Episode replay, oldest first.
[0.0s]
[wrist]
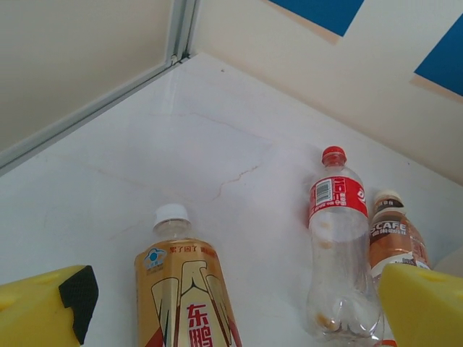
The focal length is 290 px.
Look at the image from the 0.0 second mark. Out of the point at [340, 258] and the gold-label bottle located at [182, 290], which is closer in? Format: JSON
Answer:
{"result": "gold-label bottle located at [182, 290]"}
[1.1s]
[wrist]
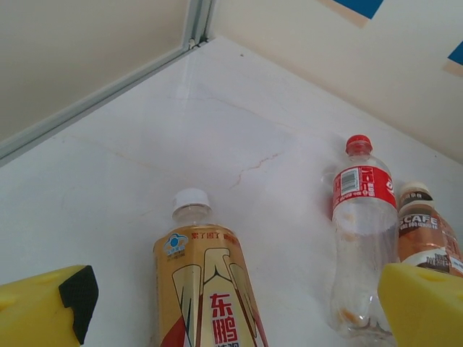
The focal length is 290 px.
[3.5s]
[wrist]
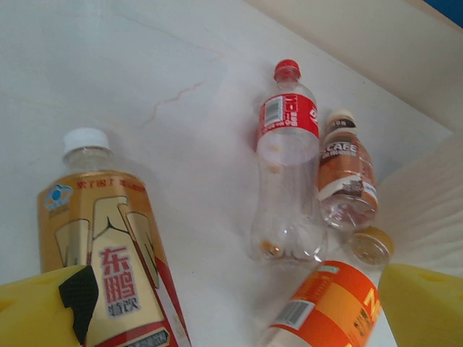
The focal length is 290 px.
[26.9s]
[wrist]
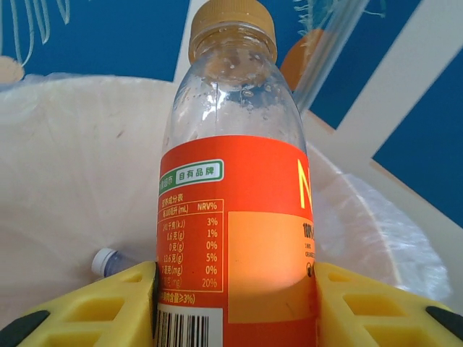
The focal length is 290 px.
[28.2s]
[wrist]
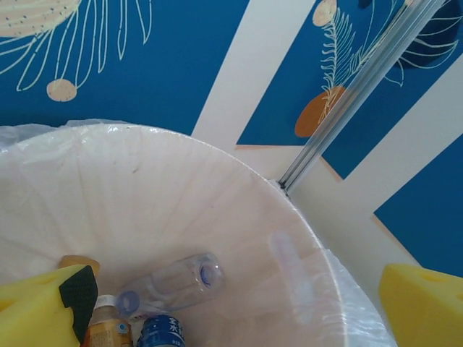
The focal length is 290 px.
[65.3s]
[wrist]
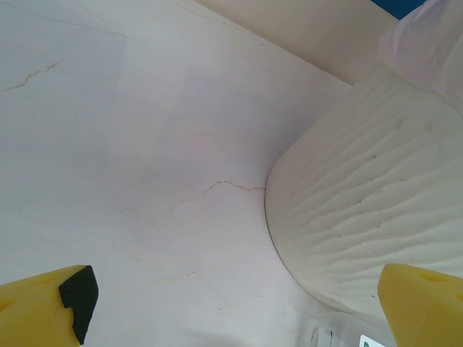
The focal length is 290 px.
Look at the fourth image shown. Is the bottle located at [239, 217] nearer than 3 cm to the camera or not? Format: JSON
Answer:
{"result": false}
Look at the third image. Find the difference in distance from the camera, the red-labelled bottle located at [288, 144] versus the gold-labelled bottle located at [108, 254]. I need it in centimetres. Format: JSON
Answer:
{"result_cm": 11.1}
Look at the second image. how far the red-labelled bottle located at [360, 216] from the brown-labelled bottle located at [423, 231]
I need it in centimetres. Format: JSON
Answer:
{"result_cm": 7.0}
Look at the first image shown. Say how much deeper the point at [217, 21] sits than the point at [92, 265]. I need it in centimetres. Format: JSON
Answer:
{"result_cm": 28.1}
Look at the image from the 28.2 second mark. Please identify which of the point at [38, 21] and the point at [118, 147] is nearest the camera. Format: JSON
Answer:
{"result": "point at [118, 147]"}
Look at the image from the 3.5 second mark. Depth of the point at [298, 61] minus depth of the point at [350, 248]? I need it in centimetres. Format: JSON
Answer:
{"result_cm": 15.1}
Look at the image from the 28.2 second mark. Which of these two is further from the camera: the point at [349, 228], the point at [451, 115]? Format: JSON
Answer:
{"result": "point at [349, 228]"}
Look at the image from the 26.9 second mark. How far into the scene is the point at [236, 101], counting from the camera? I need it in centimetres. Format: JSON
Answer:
{"result_cm": 9.4}
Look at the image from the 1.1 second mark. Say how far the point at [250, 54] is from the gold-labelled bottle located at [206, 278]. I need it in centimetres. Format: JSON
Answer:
{"result_cm": 44.2}
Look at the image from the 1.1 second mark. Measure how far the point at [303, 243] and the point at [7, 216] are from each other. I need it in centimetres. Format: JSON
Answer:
{"result_cm": 26.0}
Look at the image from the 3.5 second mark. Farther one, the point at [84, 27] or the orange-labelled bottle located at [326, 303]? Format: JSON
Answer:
{"result": "point at [84, 27]"}
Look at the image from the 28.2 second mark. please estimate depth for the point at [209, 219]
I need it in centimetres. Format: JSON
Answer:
{"result_cm": 33.2}
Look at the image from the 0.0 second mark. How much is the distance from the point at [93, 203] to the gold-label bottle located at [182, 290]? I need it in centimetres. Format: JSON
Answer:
{"result_cm": 14.3}
